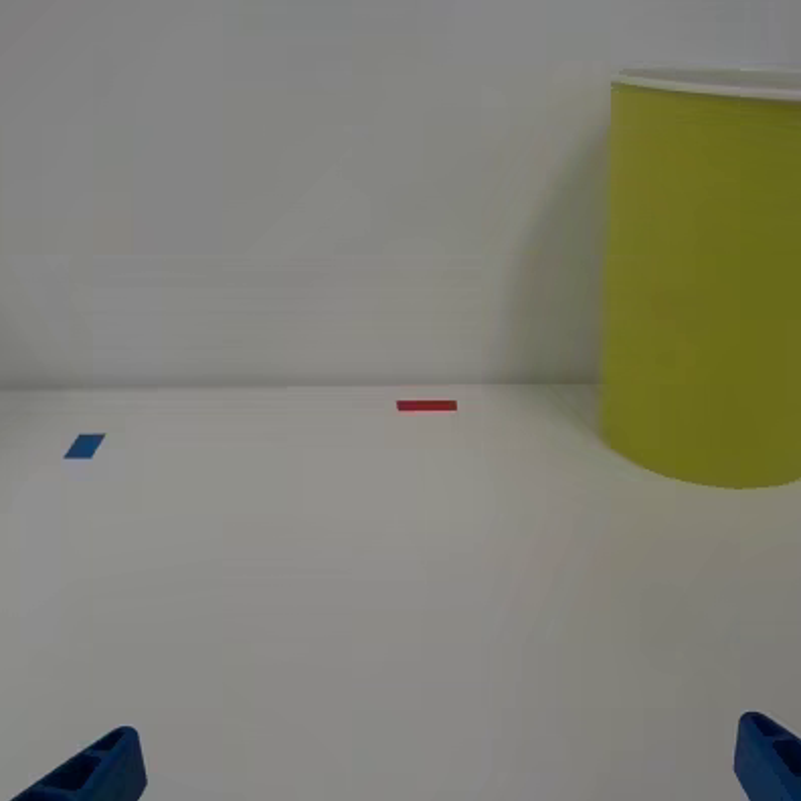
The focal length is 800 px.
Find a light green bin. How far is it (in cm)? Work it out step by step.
Position in the image: (755, 270)
Opposite edges: (762, 487), (771, 88)
Size in pixels = sqrt((771 - 762)**2 + (487 - 88)**2) = 399 px
Physical size ~ 23.5 cm
Depth = focal length * physical size / size in pixels = 800 * 23.5 / 399 = 47.1 cm
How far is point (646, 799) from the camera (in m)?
0.30
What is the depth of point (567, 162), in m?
0.56
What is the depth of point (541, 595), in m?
0.41
